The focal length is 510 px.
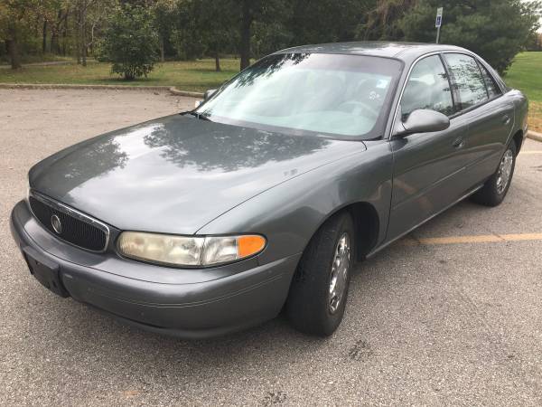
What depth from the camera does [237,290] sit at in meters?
2.21

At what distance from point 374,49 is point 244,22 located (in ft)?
41.3

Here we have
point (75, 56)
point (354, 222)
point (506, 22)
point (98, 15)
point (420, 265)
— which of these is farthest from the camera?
point (75, 56)

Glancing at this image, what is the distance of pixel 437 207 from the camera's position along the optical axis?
3.81 meters

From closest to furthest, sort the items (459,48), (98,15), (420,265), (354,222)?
1. (354,222)
2. (420,265)
3. (459,48)
4. (98,15)

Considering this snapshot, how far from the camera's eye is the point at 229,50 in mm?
27812

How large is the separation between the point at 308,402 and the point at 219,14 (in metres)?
14.4

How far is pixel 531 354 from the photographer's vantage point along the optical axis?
2711 millimetres

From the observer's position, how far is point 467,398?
2.36 meters

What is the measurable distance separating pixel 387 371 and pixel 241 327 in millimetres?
785

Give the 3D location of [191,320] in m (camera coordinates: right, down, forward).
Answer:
(-0.34, 0.49, 2.16)

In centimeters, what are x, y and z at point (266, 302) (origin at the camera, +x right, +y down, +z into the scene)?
(-2, 45, 235)

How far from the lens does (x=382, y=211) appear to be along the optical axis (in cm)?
304

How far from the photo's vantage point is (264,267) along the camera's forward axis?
7.50ft

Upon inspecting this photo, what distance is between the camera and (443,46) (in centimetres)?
420

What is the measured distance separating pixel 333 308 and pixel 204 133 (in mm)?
1318

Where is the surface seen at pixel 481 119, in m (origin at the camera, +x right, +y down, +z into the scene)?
(1.71, -0.68, 4.14)

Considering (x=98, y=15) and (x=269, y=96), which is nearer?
(x=269, y=96)

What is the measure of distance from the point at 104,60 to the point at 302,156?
17818 millimetres

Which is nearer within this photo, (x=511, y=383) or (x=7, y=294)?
(x=511, y=383)

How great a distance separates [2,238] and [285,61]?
2557mm

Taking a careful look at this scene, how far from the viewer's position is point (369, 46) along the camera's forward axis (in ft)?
12.6

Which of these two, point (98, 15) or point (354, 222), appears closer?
point (354, 222)
